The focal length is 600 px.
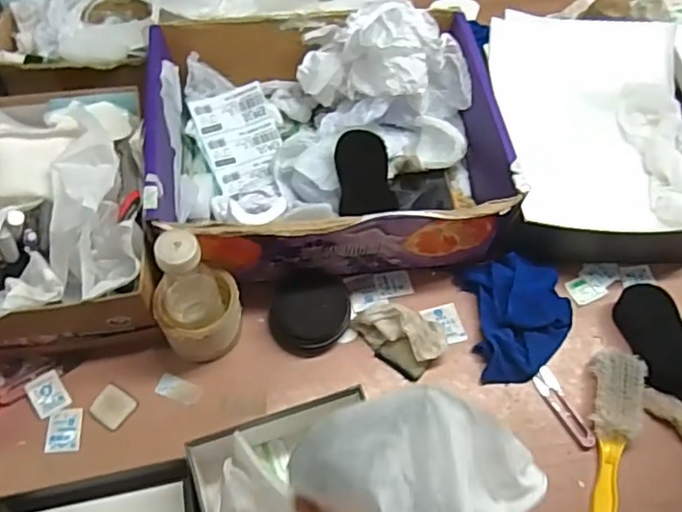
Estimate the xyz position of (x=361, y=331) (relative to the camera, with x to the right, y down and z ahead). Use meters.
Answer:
(0.024, 0.090, 0.712)

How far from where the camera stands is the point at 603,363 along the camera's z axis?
689mm

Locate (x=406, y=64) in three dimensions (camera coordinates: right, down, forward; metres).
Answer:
(0.076, -0.222, 0.705)

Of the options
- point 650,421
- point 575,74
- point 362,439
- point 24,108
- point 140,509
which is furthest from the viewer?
point 575,74

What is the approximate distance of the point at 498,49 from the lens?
32.48 inches

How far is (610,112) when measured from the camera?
2.659ft

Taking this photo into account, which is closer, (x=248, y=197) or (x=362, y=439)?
(x=362, y=439)

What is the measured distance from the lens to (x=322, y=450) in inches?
17.27

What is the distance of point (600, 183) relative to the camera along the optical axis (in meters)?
0.795

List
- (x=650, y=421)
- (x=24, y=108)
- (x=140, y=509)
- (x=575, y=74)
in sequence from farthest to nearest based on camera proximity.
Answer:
(x=575, y=74), (x=24, y=108), (x=650, y=421), (x=140, y=509)

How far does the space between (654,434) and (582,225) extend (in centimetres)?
26.6

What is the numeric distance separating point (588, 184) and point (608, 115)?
0.323 feet

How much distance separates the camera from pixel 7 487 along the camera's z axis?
609mm

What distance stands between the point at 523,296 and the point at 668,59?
390mm

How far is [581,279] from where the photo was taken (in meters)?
0.770

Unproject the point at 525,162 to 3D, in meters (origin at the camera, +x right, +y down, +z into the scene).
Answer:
(0.249, -0.125, 0.822)

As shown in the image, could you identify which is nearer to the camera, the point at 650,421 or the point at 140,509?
the point at 140,509

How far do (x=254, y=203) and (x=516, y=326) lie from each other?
1.120ft

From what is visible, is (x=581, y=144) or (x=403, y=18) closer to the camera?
(x=403, y=18)

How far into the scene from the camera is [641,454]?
64.4 cm

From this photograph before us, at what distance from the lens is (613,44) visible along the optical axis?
2.660ft

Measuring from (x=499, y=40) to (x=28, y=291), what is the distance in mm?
660

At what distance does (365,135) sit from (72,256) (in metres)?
0.351
